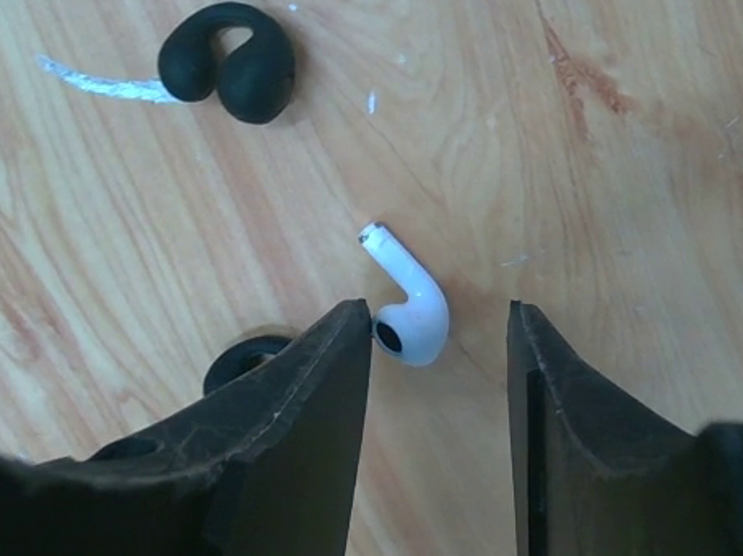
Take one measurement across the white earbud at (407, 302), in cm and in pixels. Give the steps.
Physical size ≈ 2.8 cm
Opposite edges: (399, 242), (416, 364)
Size in the image = √((416 - 399)² + (364 - 242)²) = 123 px
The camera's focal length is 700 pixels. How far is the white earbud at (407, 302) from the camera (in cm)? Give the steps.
Depth = focal length · physical size / size in the image = 700 · 2.8 / 123 = 15.9 cm
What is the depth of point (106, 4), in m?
0.145
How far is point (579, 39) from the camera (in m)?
0.140
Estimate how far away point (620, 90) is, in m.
0.142
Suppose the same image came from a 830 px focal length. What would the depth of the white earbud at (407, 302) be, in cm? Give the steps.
Depth = focal length · physical size / size in the image = 830 · 2.8 / 123 = 18.9 cm
